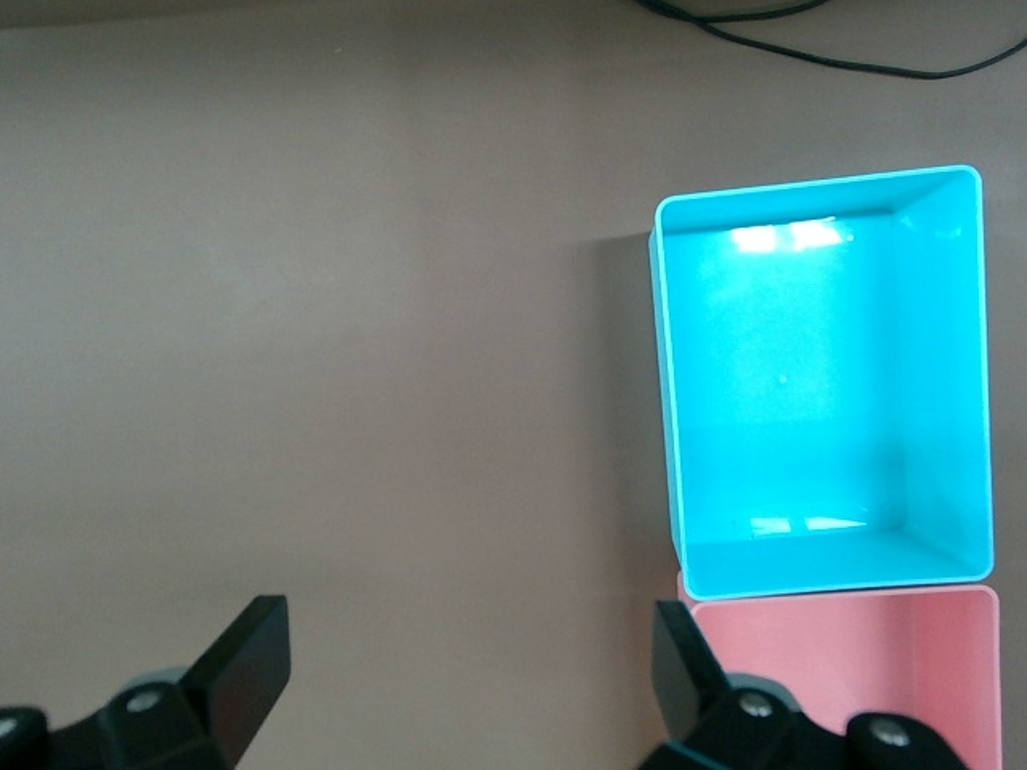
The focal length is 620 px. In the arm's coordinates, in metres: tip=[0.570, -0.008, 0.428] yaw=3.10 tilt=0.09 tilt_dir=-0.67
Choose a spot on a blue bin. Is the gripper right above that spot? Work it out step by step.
Blue bin: pixel (669, 403)
Going straight down, the gripper lands at: (535, 423)
Offset right in the image ≈ 0.109 m
Offset up in the image ≈ 0.026 m
Image right, in the arm's axes = (cos(yaw), sin(yaw)) = (cos(3.10), sin(3.10)) = (-0.999, 0.042)
Image up, in the arm's axes = (-sin(yaw), cos(yaw)) = (-0.042, -0.999)
Move = offset right * image right + offset up * image up = 0.109 * (-0.999, 0.042) + 0.026 * (-0.042, -0.999) = (-0.110, -0.021) m
New position = tip + move = (0.570, -0.008) + (-0.110, -0.021) = (0.460, -0.029) m
Length of the move = sqrt((-0.110)^2 + (-0.021)^2) = 0.112 m
Lined up (within 0.02 m)? 0.112 >= 0.02, so no
